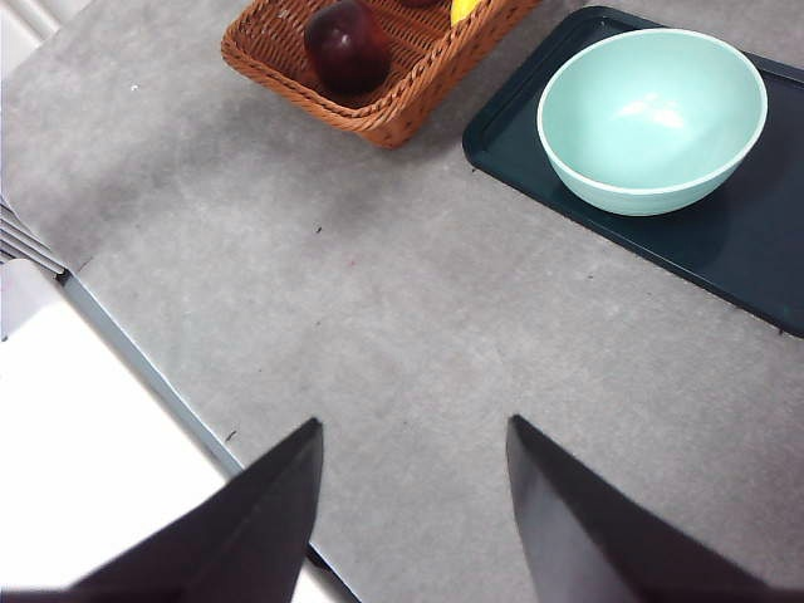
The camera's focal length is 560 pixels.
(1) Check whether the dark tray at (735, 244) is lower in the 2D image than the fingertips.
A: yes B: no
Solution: B
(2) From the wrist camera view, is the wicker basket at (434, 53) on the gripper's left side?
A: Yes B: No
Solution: B
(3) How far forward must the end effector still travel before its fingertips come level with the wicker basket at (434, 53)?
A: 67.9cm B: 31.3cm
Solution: B
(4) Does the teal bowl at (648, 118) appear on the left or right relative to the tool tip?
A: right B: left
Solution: A
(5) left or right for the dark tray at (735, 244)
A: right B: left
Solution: A
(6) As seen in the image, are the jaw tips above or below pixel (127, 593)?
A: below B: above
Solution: B
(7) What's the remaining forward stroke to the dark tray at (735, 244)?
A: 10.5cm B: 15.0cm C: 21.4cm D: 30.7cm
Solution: C
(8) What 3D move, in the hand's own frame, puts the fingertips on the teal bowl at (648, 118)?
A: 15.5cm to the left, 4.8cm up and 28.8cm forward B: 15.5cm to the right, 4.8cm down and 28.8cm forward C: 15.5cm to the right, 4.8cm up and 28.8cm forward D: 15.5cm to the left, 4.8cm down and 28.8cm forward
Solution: C
